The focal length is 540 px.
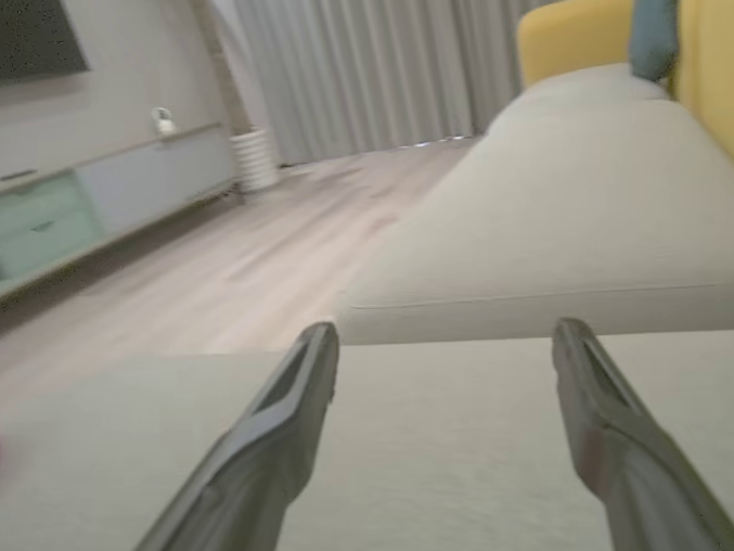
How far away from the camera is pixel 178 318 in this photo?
1.805m

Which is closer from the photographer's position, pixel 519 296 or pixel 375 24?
pixel 519 296

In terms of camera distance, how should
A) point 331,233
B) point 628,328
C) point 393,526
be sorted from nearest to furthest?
point 393,526
point 628,328
point 331,233

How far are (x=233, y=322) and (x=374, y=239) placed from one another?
2.105 ft

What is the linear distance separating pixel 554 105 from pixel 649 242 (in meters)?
1.181

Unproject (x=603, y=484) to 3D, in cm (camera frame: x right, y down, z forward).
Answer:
(3.6, 3.2, 7.5)

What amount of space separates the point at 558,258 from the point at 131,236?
302.3 centimetres

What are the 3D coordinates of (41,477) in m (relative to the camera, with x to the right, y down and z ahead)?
(-0.242, 0.152, 0.423)

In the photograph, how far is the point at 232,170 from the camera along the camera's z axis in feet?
10.930

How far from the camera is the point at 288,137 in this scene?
14.338ft

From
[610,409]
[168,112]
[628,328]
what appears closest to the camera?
[610,409]

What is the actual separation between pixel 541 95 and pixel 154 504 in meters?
1.982

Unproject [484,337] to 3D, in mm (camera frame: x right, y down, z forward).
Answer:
(131, 70, 587)

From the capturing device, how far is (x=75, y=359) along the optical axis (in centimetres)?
172.0

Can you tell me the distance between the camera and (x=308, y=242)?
2.252 meters

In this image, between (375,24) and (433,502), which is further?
(375,24)

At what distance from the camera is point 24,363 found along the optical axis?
181.1 cm

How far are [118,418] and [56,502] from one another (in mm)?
103

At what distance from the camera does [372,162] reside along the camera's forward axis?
3653mm

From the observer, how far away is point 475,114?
3.707 meters

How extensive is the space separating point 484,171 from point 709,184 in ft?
1.362

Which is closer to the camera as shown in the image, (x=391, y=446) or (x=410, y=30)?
(x=391, y=446)

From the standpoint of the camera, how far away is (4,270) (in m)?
2.148
